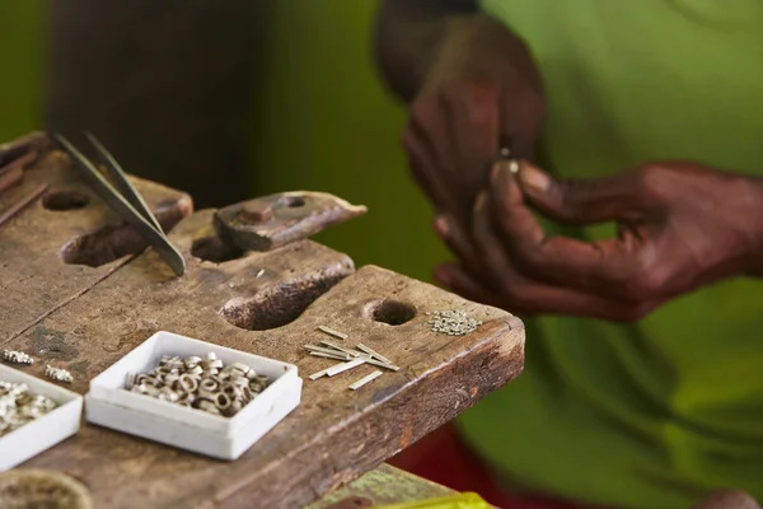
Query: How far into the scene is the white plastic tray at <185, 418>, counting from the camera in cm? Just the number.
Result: 80.4
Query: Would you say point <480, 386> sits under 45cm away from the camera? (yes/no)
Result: No
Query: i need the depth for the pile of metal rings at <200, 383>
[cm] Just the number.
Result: 82.9
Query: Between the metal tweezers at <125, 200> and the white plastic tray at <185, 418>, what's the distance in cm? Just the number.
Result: 24.4
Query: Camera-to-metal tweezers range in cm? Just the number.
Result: 102.1
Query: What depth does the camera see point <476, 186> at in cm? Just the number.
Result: 117.1
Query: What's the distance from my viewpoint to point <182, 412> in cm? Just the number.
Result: 80.5
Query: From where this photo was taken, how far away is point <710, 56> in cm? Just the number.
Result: 123.1
